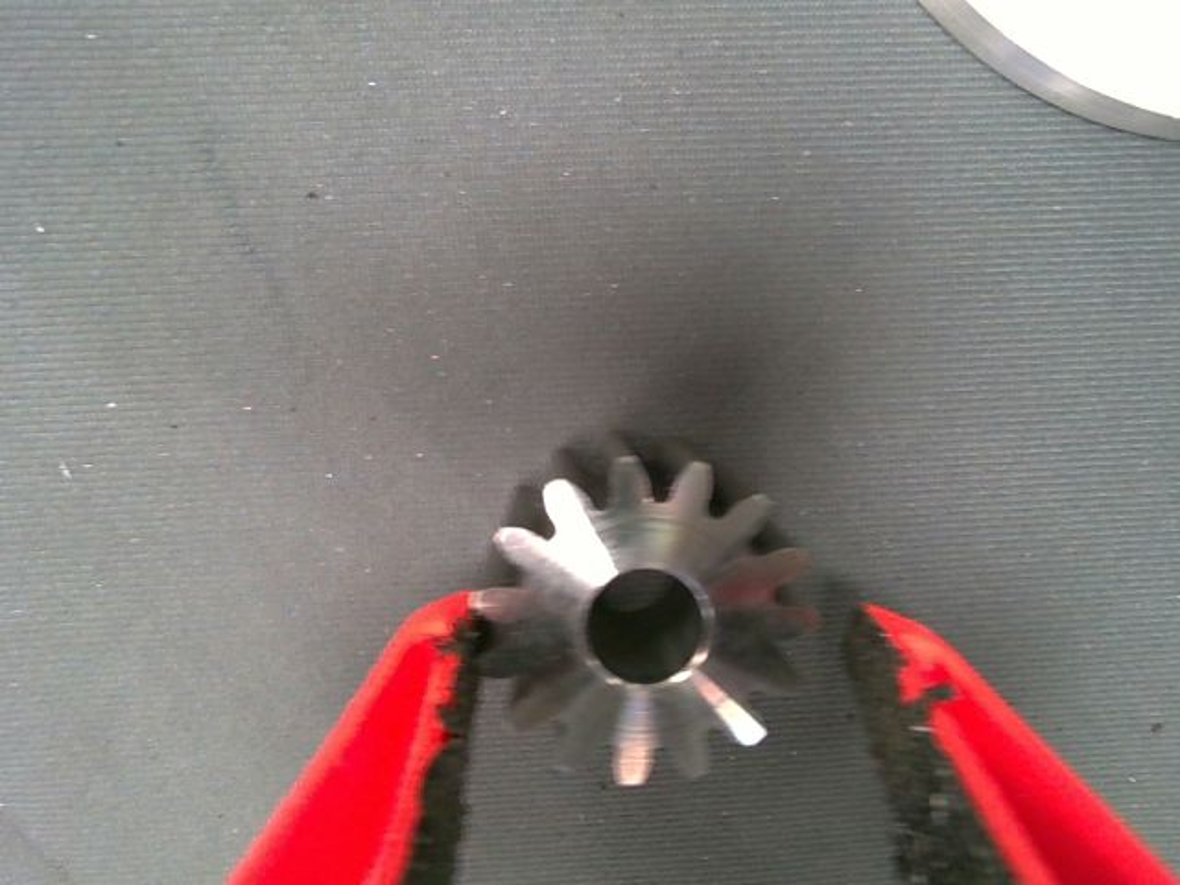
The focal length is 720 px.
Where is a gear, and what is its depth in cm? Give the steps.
Position in the image: (649, 600)
Endpoints: (610, 476), (700, 774)
Size in pixels = √((700 − 610)² + (774 − 476)²) = 311 px
Physical size ≈ 3.7 cm
Depth = focal length × physical size / size in pixels = 720 × 3.7 / 311 = 8.6 cm
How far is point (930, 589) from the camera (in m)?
0.115
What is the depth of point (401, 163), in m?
0.100
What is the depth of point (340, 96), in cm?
9.9
